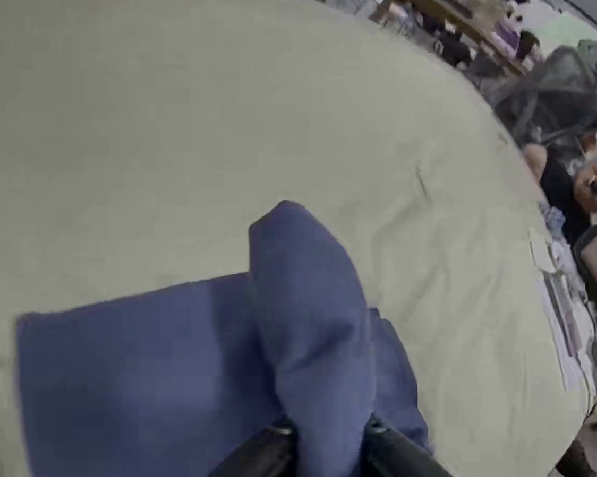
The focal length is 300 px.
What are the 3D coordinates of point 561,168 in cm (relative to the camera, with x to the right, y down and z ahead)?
(91.1, -28.1, 78.6)

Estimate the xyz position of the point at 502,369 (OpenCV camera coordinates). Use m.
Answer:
(0.236, 0.148, 0.275)

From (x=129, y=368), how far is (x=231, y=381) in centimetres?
6.2

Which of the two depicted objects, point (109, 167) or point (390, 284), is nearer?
point (109, 167)

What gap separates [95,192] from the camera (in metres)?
0.202

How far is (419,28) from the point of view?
3.598m

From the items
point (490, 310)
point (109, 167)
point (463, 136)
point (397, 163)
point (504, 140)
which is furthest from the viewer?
point (504, 140)

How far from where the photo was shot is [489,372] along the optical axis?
0.264 m

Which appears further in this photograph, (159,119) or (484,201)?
(484,201)

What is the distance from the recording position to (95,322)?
15.8 centimetres

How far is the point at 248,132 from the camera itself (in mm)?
295

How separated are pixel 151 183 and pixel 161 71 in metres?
0.170

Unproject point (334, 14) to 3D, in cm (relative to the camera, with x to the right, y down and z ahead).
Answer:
(8.0, -60.7, 67.3)

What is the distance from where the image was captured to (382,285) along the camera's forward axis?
0.866 feet

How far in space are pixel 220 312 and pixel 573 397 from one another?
0.563m

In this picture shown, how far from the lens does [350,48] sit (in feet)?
1.790

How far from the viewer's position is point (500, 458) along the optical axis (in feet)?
0.703

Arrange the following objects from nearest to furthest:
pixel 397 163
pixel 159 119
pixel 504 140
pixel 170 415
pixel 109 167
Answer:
pixel 170 415, pixel 109 167, pixel 159 119, pixel 397 163, pixel 504 140

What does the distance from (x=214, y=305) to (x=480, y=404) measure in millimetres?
277

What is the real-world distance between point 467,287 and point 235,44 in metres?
0.453

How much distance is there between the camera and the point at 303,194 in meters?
0.279

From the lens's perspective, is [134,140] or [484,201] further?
[484,201]

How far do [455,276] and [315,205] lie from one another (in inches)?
7.16
